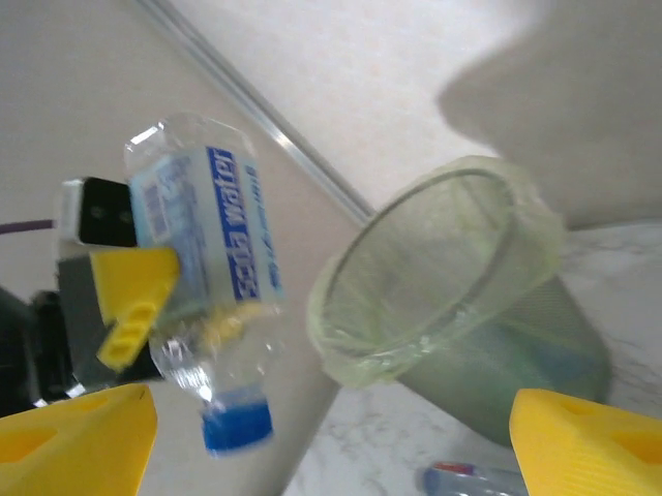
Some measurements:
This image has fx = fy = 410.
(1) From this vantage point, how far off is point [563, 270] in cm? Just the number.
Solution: 64.6
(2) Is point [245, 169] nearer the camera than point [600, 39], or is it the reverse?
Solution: point [245, 169]
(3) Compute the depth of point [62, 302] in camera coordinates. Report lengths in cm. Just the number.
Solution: 18.9
